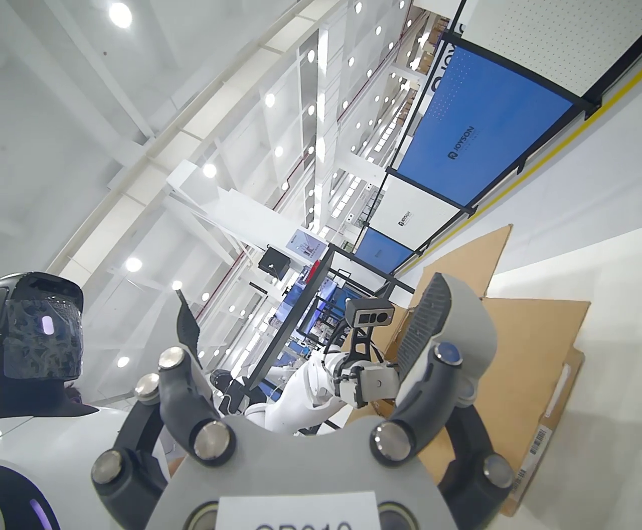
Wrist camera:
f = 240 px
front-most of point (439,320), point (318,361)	Point (439,320).
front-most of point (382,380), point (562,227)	Point (382,380).
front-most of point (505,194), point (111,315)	Point (505,194).
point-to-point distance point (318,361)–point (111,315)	487 centimetres.
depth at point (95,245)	343 centimetres.
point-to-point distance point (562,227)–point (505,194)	115 centimetres.
